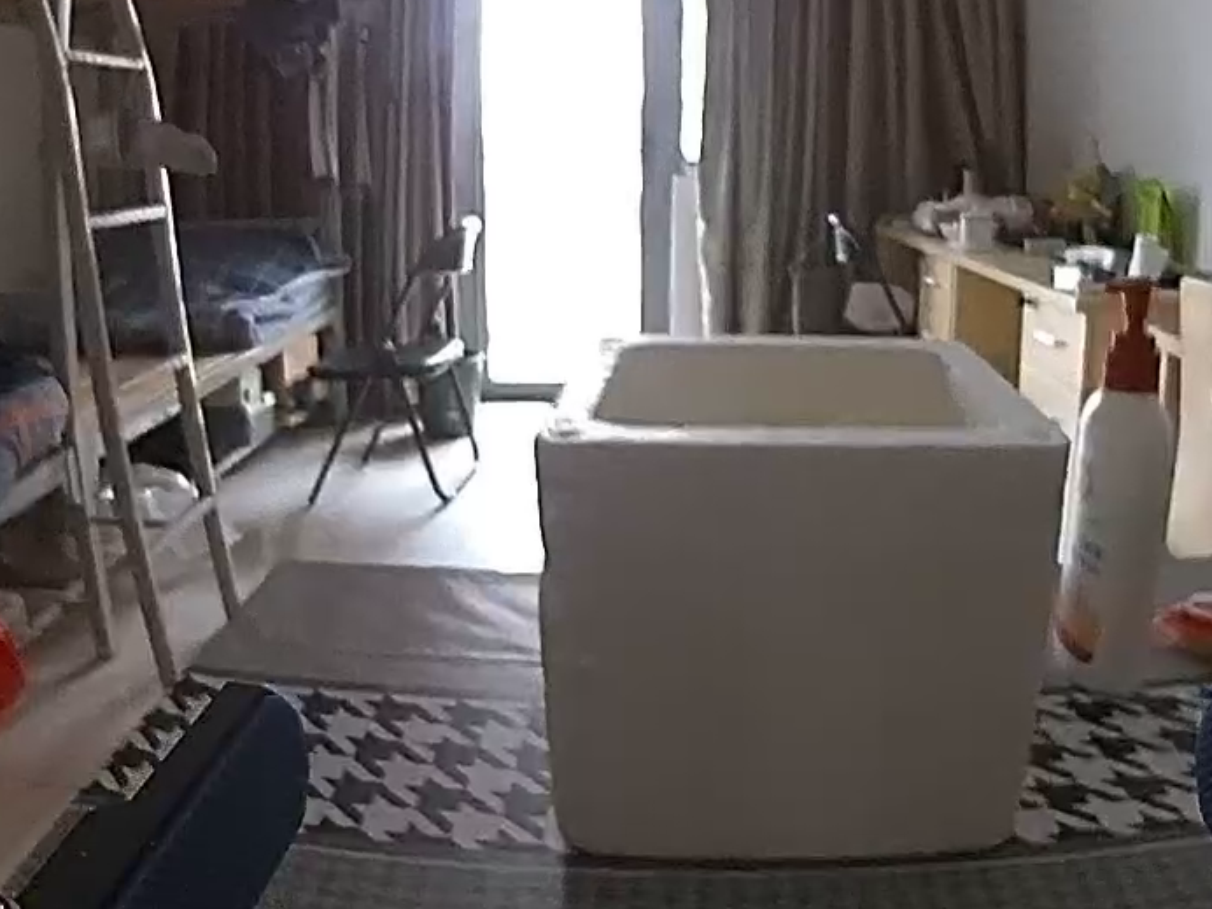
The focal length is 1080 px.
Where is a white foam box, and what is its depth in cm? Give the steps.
Pixel: (796, 592)
Edge pixels: (540, 599), (1051, 599)
Size in pixels = 1051 - 540 = 511 px
Actual size: about 16.8 cm
Distance from the camera = focal length * actual size / size in pixels = 1080 * 16.8 / 511 = 35.5 cm
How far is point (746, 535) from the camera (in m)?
0.34
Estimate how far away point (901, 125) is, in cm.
387.2
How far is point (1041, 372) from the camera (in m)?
2.16
